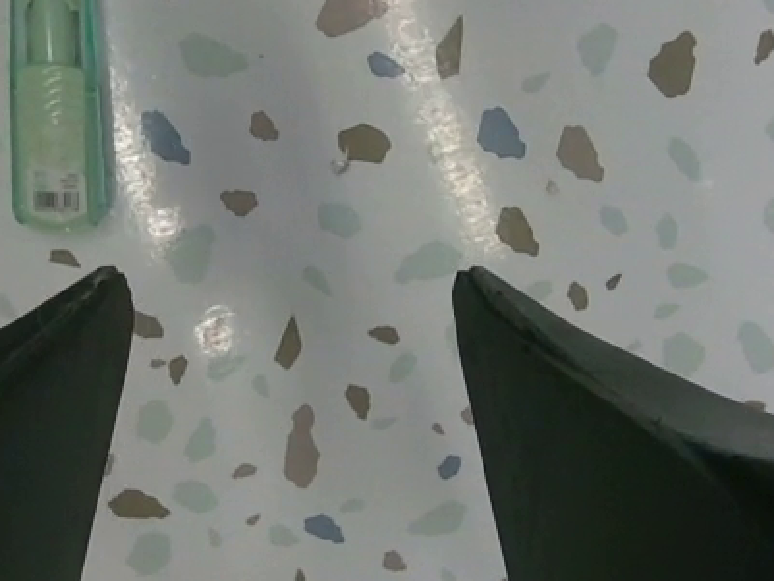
[INFO] the mint green marker at column 56, row 37 left/right from fingers: left by 0.065m
[INFO] fingertips to the mint green marker at column 56, row 37 along approach axis: 0.084m
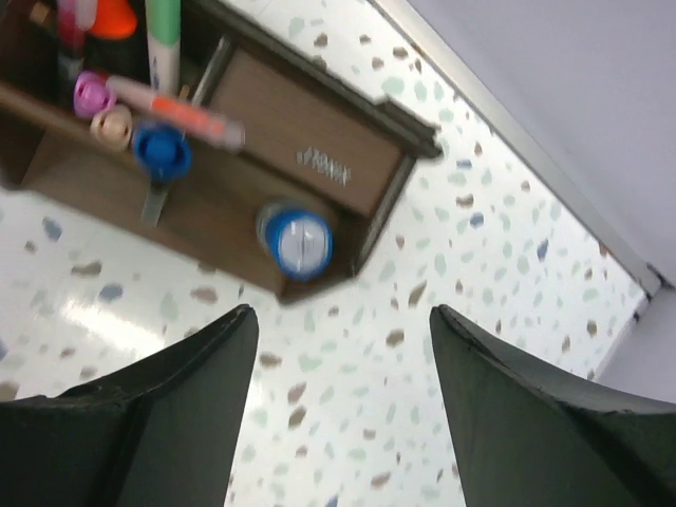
[INFO] the blue cap at column 161, row 147 left/right from fingers: left by 0.057m
[INFO] fingertips to the blue-capped marker at column 297, row 237 along approach axis: 0.043m
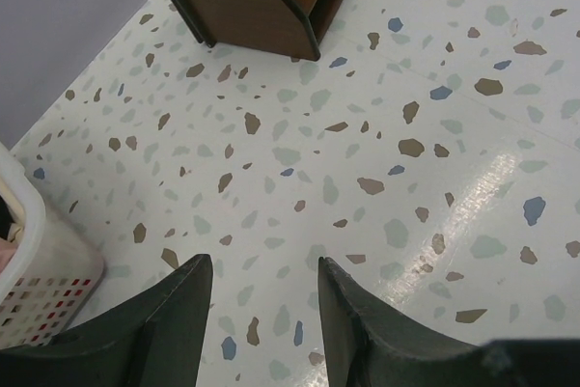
[INFO] the dark brown wooden organizer at column 277, row 11 left/right from fingers: right by 0.004m
[INFO] fingertips to the dark brown wooden organizer at column 277, row 11 along approach axis: 0.228m
